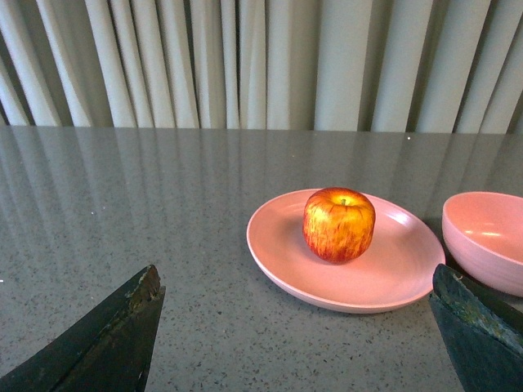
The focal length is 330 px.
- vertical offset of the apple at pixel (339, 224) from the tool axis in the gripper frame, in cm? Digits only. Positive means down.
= 10
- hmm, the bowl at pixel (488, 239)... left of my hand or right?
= right
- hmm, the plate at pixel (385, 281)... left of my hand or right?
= right
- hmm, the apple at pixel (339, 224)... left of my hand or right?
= right
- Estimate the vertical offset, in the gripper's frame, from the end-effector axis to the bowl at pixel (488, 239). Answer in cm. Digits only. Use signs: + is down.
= 15
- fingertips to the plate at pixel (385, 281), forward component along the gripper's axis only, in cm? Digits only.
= 15
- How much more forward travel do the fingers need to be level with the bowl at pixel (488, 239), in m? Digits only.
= 0.21
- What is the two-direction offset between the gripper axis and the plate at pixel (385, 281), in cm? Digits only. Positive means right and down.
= [11, 15]
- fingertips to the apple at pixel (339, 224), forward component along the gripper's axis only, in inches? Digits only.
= 7
